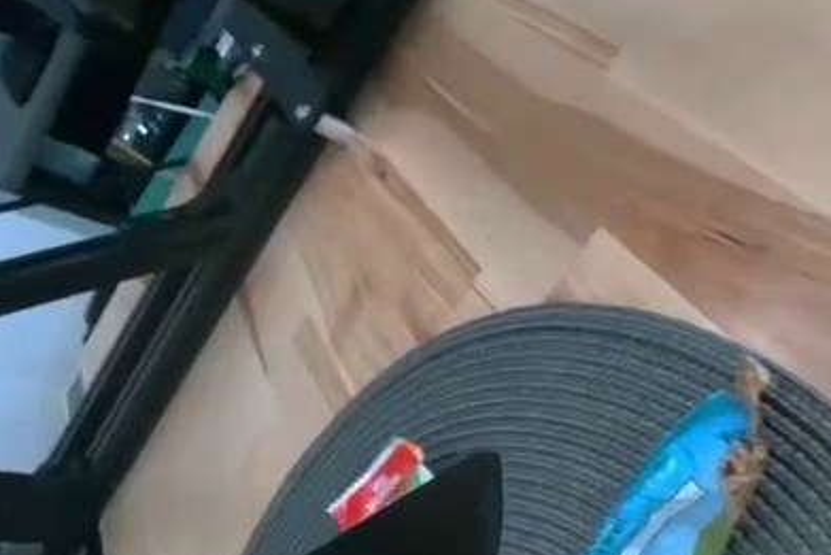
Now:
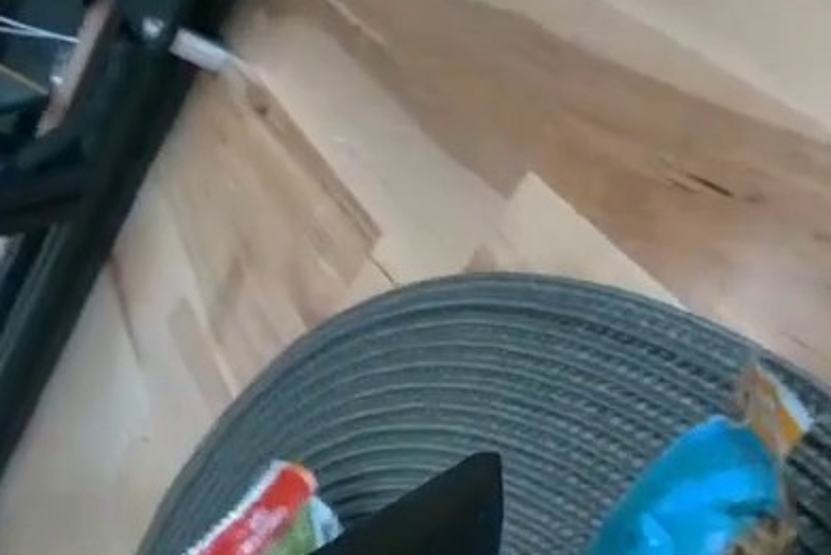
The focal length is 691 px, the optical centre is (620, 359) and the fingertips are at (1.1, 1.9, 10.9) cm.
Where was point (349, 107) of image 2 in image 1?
[456, 174]
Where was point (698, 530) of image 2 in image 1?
[703, 450]
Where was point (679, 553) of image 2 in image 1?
[691, 466]
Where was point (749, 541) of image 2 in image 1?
[735, 457]
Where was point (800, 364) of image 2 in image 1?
[783, 364]
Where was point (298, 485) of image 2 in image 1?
[410, 458]
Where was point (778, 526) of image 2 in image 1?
[753, 448]
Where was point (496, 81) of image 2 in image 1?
[576, 162]
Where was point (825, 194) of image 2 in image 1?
[809, 246]
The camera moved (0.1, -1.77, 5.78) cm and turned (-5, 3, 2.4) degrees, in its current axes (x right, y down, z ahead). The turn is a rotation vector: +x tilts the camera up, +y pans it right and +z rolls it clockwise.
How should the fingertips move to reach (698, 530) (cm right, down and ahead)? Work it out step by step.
Match in image 1: (703, 450)
Lens distortion: small
With the camera's turn undone = (703, 450) rotated by (5, -3, -2.4) degrees = (668, 386)
Parallax in y = 386 - 530 = -144 px
Pixels from centre = 386 - 359 = 27 px
Depth = (focal length * move down - pixels from centre * move ahead) / parallax = (691 * (-1.77) - 27 * 5.78) / (-144) = (-1223.07 - 156.06) / (-144) = -1379.13 / (-144) = 9.6 cm
Right of the camera = (x - centre x) * depth / focal length = (698 - 620) * 9.6 / 691 = 1.1 cm
Down from the camera = (y - centre y) * depth / focal length = (530 - 359) * 9.6 / 691 = 2.4 cm
Offset = (right, down, depth) - fingertips = (1.1, 2.4, 9.6) - (1.1, 1.9, 10.9) = (0.0, 0.5, -1.3) cm
Between the fingers? yes
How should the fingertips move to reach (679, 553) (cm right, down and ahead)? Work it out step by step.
Match in image 1: (691, 466)
Lens distortion: small
With the camera's turn undone = (691, 466) rotated by (5, -3, -2.4) degrees = (657, 402)
Parallax in y = 402 - 553 = -151 px
Pixels from centre = 402 - 359 = 43 px
Depth = (focal length * move down - pixels from centre * move ahead) / parallax = (691 * (-1.77) - 43 * 5.78) / (-151) = (-1223.07 - 248.54) / (-151) = -1471.61 / (-151) = 9.7 cm
Right of the camera = (x - centre x) * depth / focal length = (679 - 620) * 9.7 / 691 = 0.8 cm
Down from the camera = (y - centre y) * depth / focal length = (553 - 359) * 9.7 / 691 = 2.7 cm
Offset = (right, down, depth) - fingertips = (0.8, 2.7, 9.7) - (1.1, 1.9, 10.9) = (-0.3, 0.8, -1.2) cm
Between the fingers? yes
